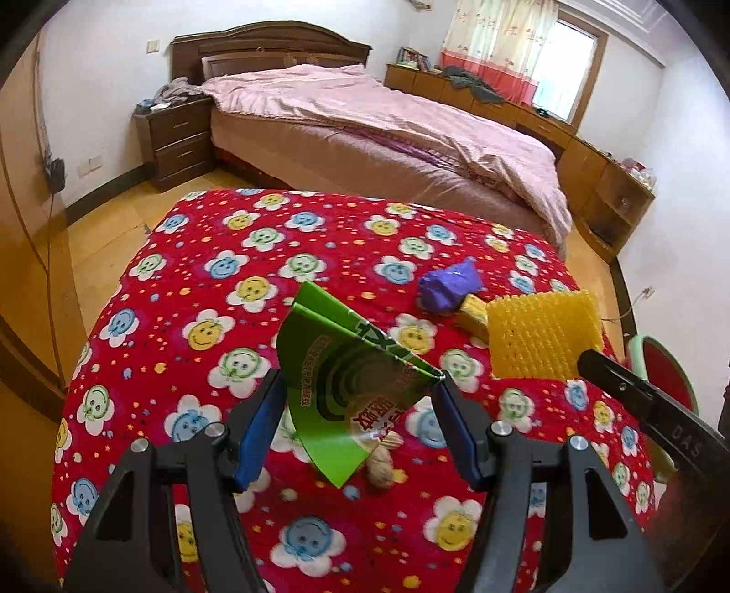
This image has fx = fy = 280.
Ranking the point at (209, 260) and the point at (424, 138) by distance from the camera, which comes out farther? point at (424, 138)
Where along the depth axis is the point at (193, 119), counting from the camera in mm? No need to be exact. 1142
Now find how far the point at (193, 119) is from the point at (528, 417). (Unit: mm) No need to be exact. 1853
please estimate depth for the point at (155, 422)
(Unit: mm) No need to be exact. 135
depth of the point at (185, 209)
(Unit: mm) No need to be exact. 288
Compared with the point at (146, 432), is the point at (528, 417) closer to the camera? no
What distance is there between the point at (185, 209) and the point at (424, 138) in mm? No need to be exact. 828
Please estimate how far the point at (146, 432) lies from the point at (155, 422). (Unit: mm) No need to be exact. 10
